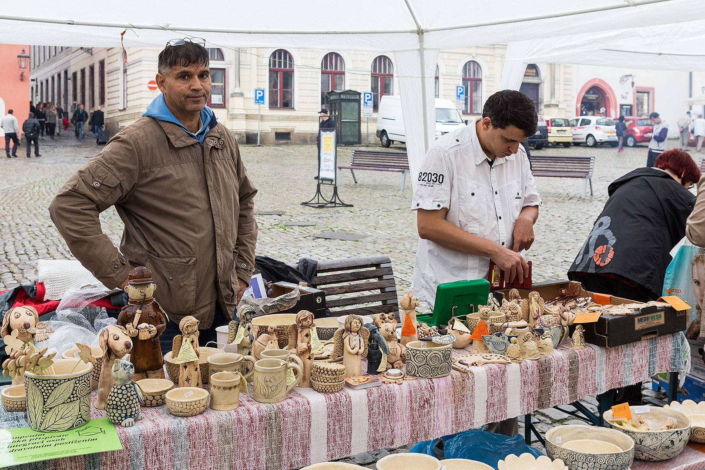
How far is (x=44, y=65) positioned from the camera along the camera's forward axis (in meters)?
40.4

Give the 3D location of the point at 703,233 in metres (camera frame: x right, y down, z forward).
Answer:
(1.57, -0.01, 2.94)

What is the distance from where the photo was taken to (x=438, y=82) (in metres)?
25.6

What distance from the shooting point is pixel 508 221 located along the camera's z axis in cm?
279

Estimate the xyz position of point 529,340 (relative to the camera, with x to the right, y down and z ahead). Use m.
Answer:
(0.57, 0.34, 2.11)

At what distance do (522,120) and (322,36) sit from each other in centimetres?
223

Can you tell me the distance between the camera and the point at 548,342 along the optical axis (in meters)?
2.15

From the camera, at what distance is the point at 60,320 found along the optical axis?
112 inches

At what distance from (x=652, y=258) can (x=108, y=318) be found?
262 cm

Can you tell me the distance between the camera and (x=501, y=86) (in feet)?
18.0

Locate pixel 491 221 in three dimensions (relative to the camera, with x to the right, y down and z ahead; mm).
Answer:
(578, -55, 2740)

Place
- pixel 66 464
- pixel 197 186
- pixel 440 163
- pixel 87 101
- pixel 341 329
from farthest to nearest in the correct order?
pixel 87 101, pixel 440 163, pixel 197 186, pixel 341 329, pixel 66 464

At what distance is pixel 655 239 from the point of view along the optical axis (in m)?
3.32

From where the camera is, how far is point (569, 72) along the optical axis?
2859 centimetres

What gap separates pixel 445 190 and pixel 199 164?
3.29 ft

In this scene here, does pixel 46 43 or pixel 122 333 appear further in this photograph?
pixel 46 43

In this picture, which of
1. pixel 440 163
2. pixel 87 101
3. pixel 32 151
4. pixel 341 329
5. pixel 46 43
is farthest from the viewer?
pixel 87 101

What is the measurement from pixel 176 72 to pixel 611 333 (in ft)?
5.60

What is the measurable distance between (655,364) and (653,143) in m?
23.3

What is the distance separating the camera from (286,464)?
1.70 meters

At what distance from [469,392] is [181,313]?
1006mm
